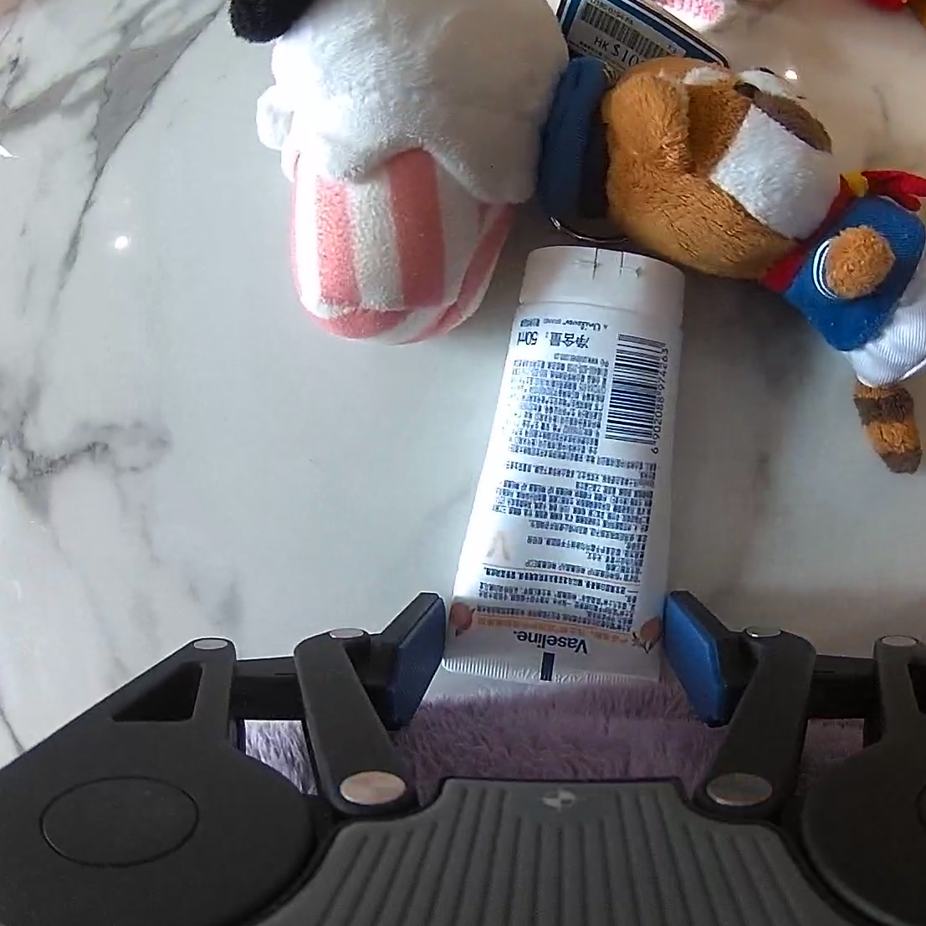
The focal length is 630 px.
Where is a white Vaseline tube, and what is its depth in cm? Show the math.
Location: (581, 434)
Endpoints: (485, 459), (671, 472)
Size in the image = sqrt((671 - 485)^2 + (472 - 459)^2) = 186 px
Actual size ≈ 4.0 cm
Depth = focal length * actual size / size in the image = 630 * 4.0 / 186 = 13.5 cm
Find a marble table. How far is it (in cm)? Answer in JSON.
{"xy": [96, 442], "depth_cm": 16.0}
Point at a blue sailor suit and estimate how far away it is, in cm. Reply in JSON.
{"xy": [872, 300], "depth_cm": 12.5}
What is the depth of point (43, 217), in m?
0.171
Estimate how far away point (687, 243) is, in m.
0.127
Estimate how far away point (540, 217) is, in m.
0.166
